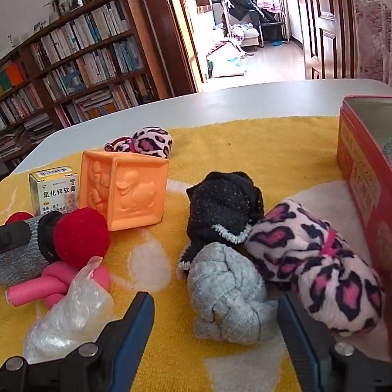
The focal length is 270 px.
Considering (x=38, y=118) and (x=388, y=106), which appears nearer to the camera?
(x=388, y=106)

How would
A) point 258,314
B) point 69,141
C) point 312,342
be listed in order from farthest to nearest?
point 69,141 > point 258,314 > point 312,342

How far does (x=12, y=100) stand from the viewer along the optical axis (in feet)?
5.294

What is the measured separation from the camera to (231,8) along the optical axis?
342.6 cm

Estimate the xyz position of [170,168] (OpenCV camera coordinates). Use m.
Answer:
(-0.027, -0.030, 0.286)

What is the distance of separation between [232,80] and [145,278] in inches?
114.29

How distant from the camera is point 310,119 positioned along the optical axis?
0.305m

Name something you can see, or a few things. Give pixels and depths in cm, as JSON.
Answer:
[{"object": "red tin", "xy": [373, 201], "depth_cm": 13.8}, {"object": "black sock", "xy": [225, 205], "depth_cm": 15.7}, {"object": "crumpled plastic bag", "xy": [68, 319], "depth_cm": 11.8}, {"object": "light grey knotted sock", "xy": [227, 297], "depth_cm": 11.4}]

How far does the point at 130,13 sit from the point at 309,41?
96.7cm

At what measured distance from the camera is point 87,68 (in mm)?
1440

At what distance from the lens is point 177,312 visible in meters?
0.151

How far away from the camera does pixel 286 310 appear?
0.310 feet

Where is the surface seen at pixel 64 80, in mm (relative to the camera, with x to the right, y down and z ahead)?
(-865, -779, 1497)

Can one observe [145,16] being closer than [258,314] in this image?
No

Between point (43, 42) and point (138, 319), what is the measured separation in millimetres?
1892

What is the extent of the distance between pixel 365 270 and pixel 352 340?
41mm

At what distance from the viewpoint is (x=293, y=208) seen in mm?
138

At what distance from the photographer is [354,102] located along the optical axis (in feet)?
0.638
